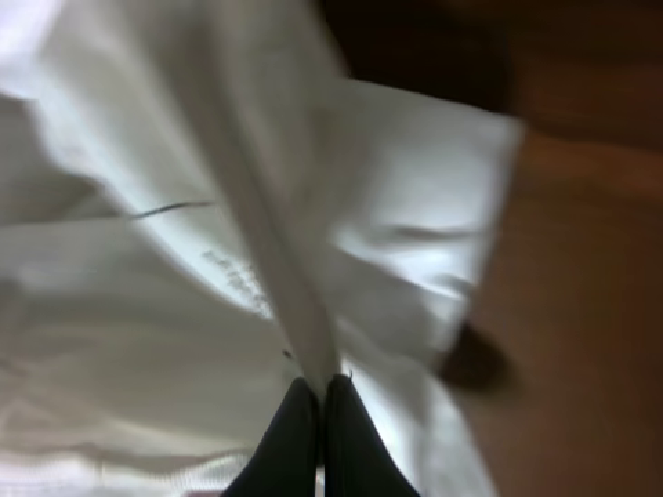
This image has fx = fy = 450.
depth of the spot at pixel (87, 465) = 20.8 cm
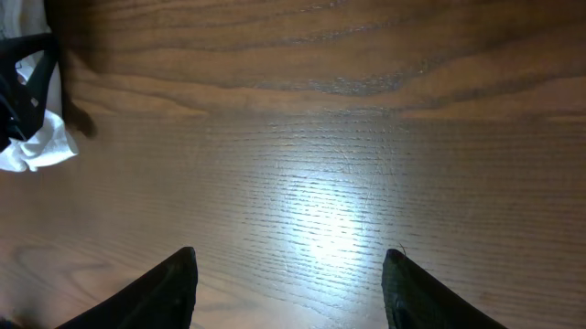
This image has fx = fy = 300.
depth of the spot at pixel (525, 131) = 16.2 cm
